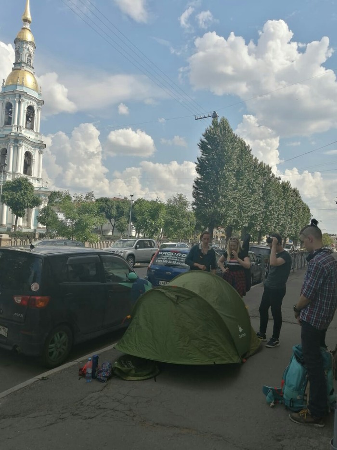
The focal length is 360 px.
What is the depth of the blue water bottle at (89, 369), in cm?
448.4
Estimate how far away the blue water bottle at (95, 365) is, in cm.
450.4
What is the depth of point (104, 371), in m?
4.504
